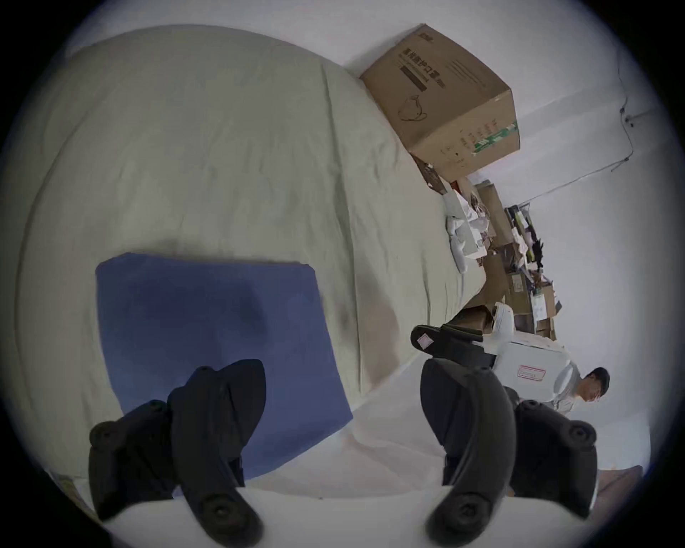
1. Let me know the depth of the spot at <200, 316>. Answer in centimetres.
Approximately 14.1 cm
2. Along the viewing direction, how far away is the spot at <213, 253>, in centimetres?
Approximately 17.1 cm
3. Quick sanity check: the spot at <343, 125> more than 63 cm out from the camera? True or false?
False
4. Guess how far the spot at <168, 229> is from the lens. Answer in centimetres.
Approximately 14.5 cm
5. Please identify which of the spot at <311, 305> and the spot at <205, 243> is nearest the camera.
The spot at <205, 243>
